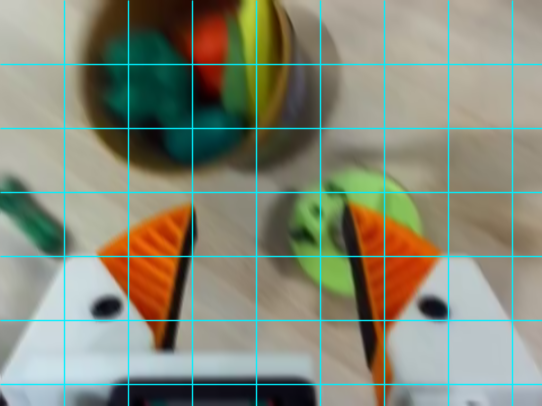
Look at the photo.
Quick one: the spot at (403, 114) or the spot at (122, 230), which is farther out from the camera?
the spot at (122, 230)

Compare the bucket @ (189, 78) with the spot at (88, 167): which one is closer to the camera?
the bucket @ (189, 78)

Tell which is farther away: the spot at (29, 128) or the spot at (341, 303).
the spot at (29, 128)

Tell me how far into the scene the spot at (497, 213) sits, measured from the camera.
~28.0 cm

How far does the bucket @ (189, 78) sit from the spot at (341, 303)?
~19.4 cm

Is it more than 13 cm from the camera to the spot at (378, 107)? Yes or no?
yes

